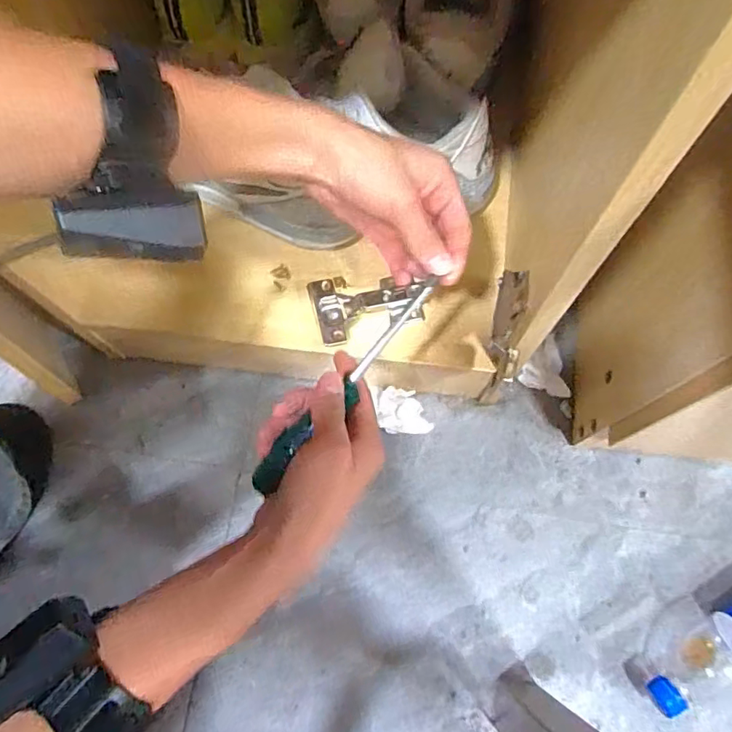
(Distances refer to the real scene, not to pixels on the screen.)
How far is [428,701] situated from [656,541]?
26.7 cm

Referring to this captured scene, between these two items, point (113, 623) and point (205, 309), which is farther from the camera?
point (205, 309)

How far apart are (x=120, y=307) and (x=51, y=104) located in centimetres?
27.0

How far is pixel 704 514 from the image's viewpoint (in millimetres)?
549

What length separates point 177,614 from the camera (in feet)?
1.047

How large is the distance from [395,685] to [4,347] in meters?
0.445

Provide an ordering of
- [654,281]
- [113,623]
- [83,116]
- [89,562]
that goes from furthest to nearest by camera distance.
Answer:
1. [89,562]
2. [654,281]
3. [113,623]
4. [83,116]

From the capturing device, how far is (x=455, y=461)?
0.572 meters

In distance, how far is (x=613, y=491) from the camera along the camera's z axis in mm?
557

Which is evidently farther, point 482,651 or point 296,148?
point 482,651

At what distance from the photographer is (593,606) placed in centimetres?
52.2

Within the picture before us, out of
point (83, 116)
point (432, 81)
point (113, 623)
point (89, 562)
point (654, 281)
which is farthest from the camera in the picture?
point (89, 562)

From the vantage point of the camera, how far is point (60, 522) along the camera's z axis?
0.559 metres

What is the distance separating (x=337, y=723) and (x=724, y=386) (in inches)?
16.68

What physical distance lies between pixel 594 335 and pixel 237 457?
373 mm

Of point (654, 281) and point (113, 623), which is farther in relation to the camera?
point (654, 281)

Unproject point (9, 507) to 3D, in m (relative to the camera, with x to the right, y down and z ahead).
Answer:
(-0.289, 0.115, 0.454)

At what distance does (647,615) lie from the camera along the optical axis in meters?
0.518

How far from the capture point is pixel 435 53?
1.582 ft

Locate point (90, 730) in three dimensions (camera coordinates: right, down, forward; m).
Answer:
(-0.146, 0.193, 0.291)

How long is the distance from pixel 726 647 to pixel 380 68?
0.592 metres

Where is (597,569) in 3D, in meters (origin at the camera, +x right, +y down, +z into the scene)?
(0.225, 0.197, 0.535)

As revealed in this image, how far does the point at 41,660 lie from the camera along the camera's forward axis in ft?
0.916
